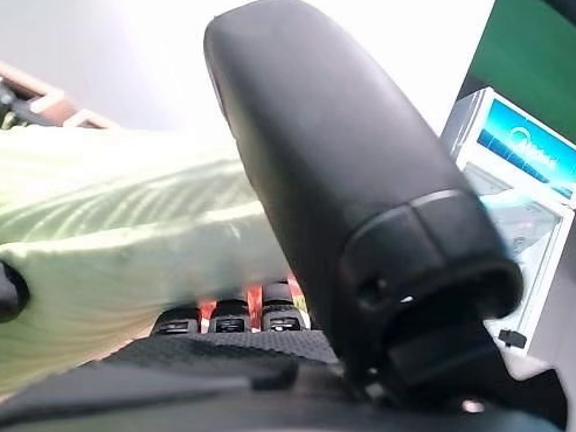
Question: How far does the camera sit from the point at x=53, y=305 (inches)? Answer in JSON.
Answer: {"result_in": 5.2}

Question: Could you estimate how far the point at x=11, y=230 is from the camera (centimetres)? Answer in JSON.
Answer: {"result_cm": 12.9}

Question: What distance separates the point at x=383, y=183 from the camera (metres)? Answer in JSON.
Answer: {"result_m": 0.060}

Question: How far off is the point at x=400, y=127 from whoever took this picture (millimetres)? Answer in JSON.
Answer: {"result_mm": 67}

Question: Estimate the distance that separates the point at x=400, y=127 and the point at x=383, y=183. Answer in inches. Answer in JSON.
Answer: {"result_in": 0.5}

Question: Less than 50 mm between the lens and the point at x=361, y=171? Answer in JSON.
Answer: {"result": false}

